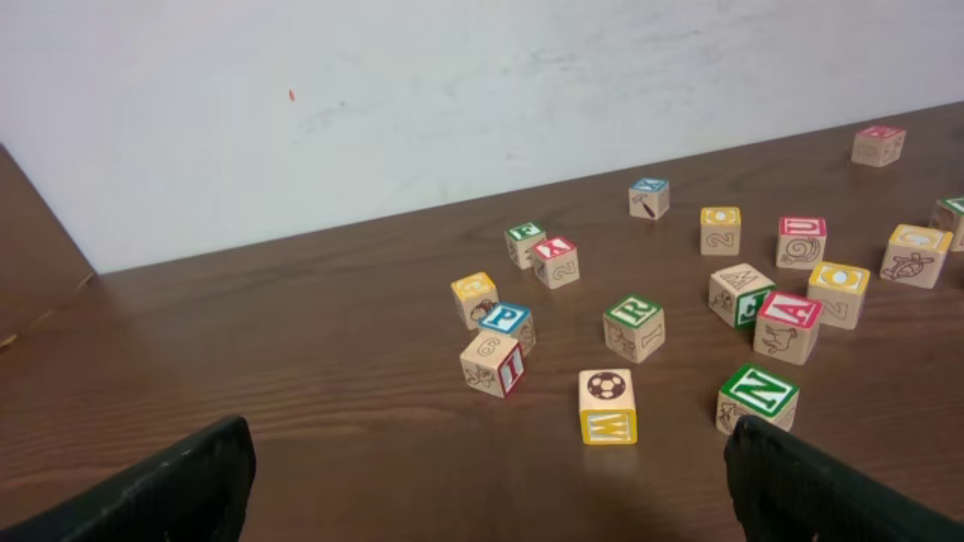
**Would a move to the left bring the gripper in line with the blue-lettered cube at (506,321)?
Options: No | Yes**
No

**Give the horizontal offset in the image from the fingertips to the green-lettered cube at (758,393).
Options: left 14.2 centimetres | right 14.2 centimetres**
right 14.2 centimetres

**how far forward along the tool axis is the green-lettered cube at (758,393) relative to the finger tips
Options: 21.4 centimetres | 12.9 centimetres**
12.9 centimetres

